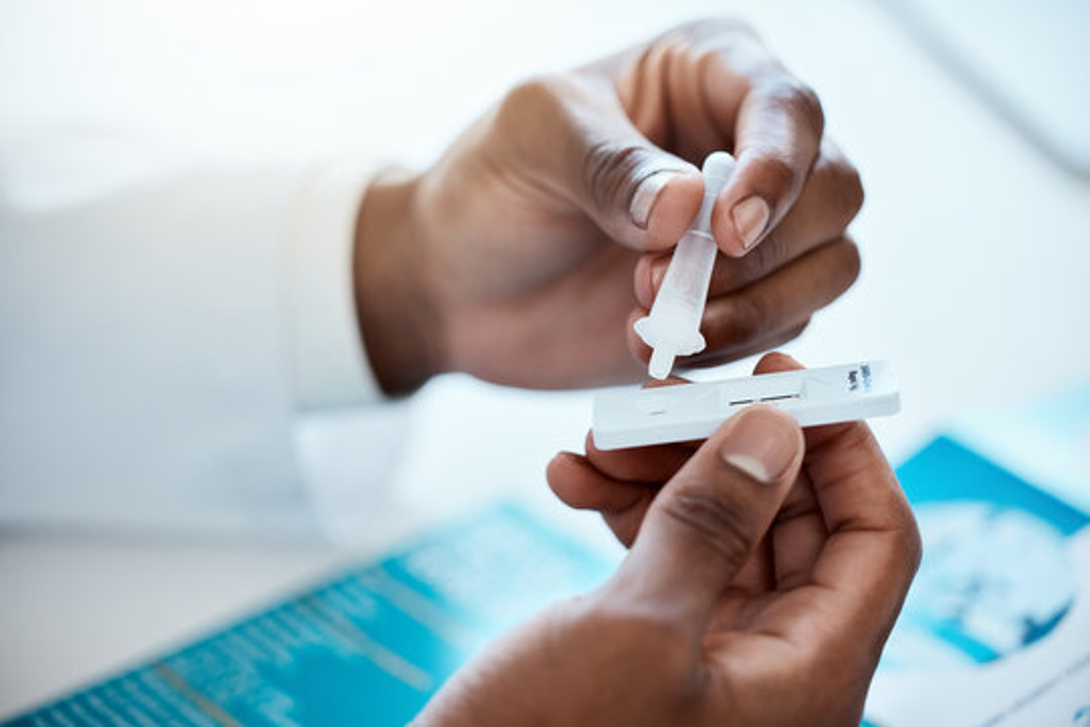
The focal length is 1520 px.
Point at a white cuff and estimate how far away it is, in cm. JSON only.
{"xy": [325, 293], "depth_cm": 43.6}
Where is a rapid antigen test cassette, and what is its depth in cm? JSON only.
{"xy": [737, 394], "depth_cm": 33.2}
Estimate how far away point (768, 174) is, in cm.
35.2
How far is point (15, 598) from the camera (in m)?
0.403
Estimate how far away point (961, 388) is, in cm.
47.3
